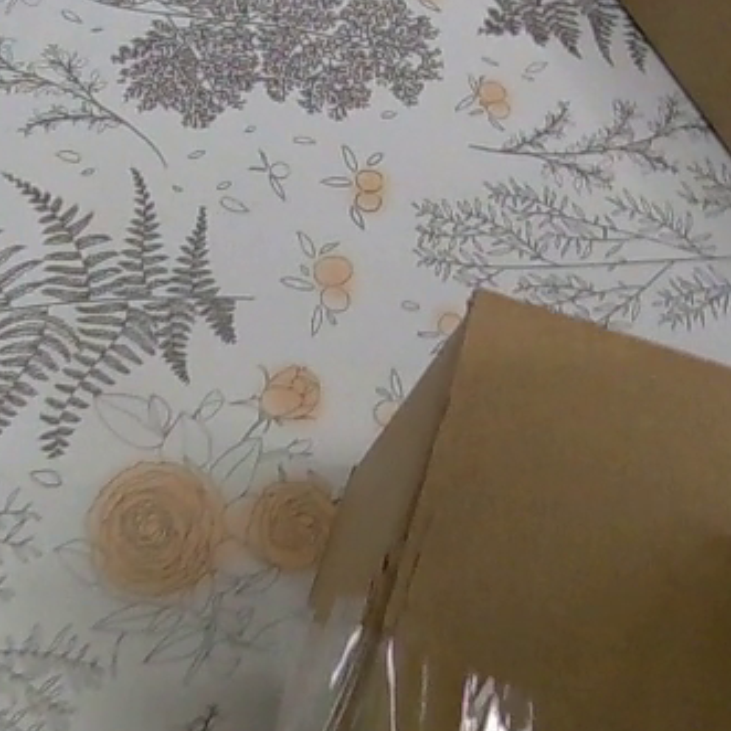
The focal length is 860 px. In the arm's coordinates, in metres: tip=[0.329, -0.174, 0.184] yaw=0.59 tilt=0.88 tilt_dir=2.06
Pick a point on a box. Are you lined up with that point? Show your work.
Box: at (674, 557)
Going straight down, the gripper lands at: (275, 631)
Gap right in the picture ≈ 0.039 m
Gap up in the picture ≈ 0.003 m
Picture right, in the arm's axes = (cos(yaw), sin(yaw)) = (cos(0.59), sin(0.59)) = (0.831, 0.556)
Picture up, in the arm's axes = (-sin(yaw), cos(yaw)) = (-0.556, 0.831)
Move = gap right × picture right + gap up × picture up = 0.039 × (0.831, 0.556) + 0.003 × (-0.556, 0.831) = (0.031, 0.024) m
Goal = tip + move = (0.329, -0.174) + (0.031, 0.024) = (0.360, -0.150) m
Length of the move = √(0.031² + 0.024²) = 0.039 m
Lined up (within 0.02 m)? 0.039 ≥ 0.02, so no
